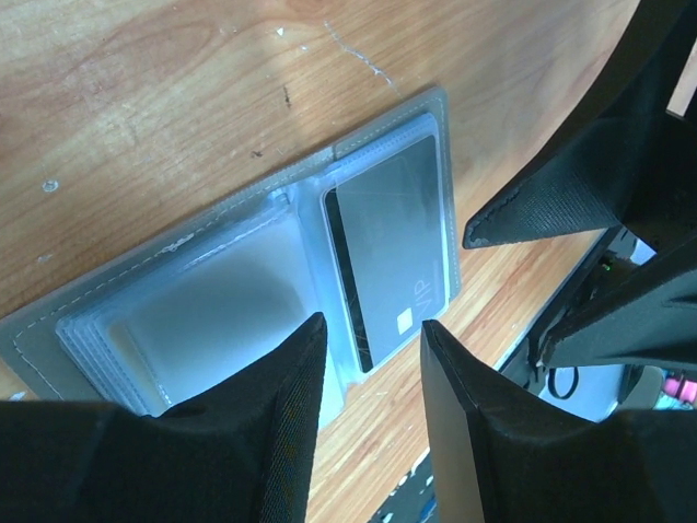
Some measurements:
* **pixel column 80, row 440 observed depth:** 1.3 inches
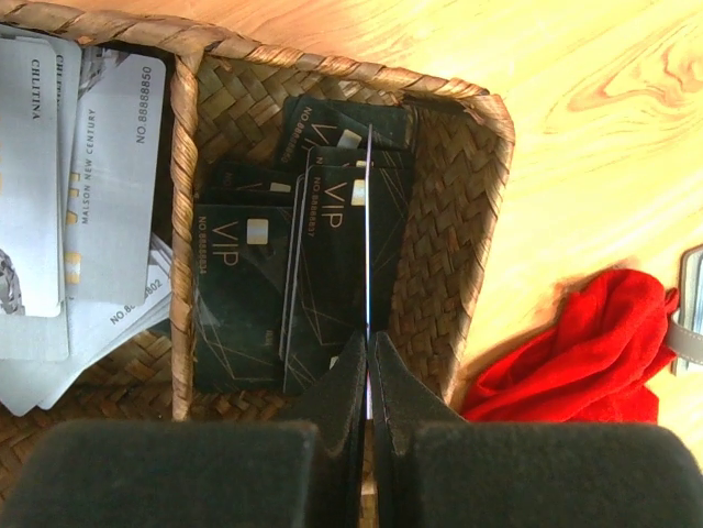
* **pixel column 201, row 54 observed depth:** 4.5 inches
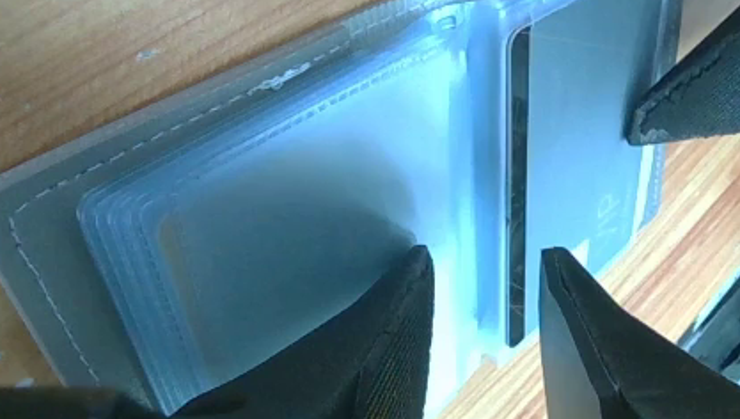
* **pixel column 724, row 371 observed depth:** 14.7 inches
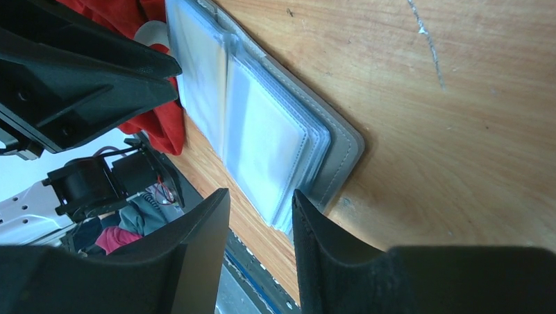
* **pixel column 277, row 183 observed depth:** 6.1 inches
